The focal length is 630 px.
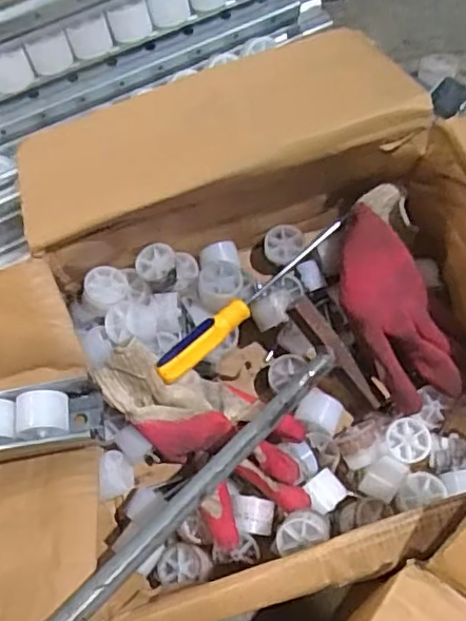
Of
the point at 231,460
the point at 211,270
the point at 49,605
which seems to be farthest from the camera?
the point at 211,270

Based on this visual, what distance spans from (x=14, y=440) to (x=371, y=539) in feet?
0.77

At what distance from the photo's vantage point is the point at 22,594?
0.38 meters

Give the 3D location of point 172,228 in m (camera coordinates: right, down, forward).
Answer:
(-0.050, -0.066, 0.510)

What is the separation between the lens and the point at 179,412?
0.49 m

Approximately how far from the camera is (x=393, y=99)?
0.47 meters

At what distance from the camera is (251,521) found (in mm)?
455

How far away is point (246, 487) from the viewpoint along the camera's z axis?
1.576ft

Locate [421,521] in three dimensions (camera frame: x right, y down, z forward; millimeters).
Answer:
(113, 128, 378)

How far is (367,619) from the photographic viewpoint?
1.135 ft

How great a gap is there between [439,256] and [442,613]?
0.30 metres

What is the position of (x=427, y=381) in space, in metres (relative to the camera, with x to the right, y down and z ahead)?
(0.152, 0.056, 0.496)

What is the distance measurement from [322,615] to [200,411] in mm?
176

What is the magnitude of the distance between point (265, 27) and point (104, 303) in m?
0.29

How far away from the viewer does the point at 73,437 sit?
40.8cm

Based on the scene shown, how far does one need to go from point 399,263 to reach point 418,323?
4.9cm

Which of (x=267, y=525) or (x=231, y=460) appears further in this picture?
(x=267, y=525)

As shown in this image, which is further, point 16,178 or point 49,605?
point 16,178

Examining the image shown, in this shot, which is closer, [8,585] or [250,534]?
[8,585]

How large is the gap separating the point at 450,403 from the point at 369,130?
22.0 cm

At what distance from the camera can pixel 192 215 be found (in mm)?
502

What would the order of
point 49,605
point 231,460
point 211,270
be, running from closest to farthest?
point 49,605
point 231,460
point 211,270

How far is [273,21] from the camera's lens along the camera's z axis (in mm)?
575
